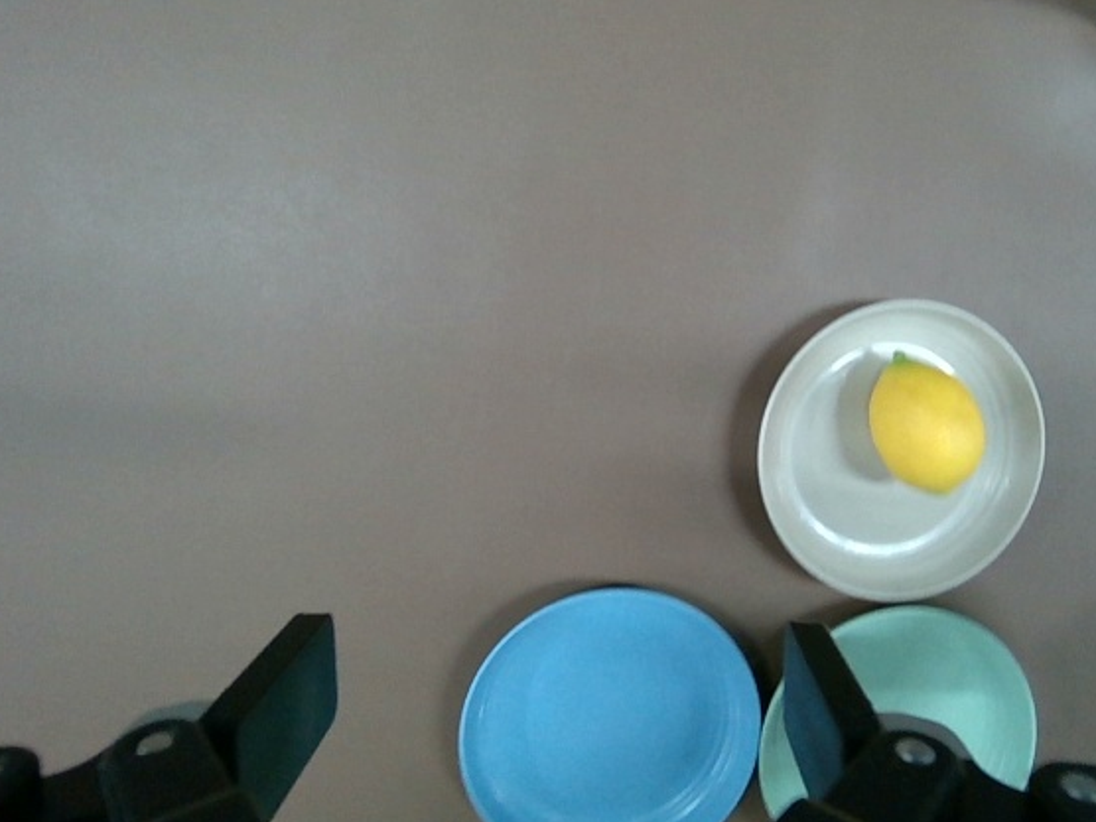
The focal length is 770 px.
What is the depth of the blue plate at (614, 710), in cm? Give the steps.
Physical size ≈ 19.5 cm
Opposite edges: (464, 710), (759, 710)
Size in pixels = 759 - 464 = 295 px
Distance = focal length * physical size / size in pixels = 770 * 19.5 / 295 = 50.9 cm
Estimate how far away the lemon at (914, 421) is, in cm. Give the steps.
Physical size ≈ 7.4 cm
Opposite edges: (870, 399), (983, 456)
Size in pixels = sqrt((983 - 870)^2 + (456 - 399)^2) = 127 px
Distance = focal length * physical size / size in pixels = 770 * 7.4 / 127 = 44.9 cm
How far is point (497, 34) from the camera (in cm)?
47.3
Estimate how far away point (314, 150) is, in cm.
46.7
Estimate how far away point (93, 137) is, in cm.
45.3
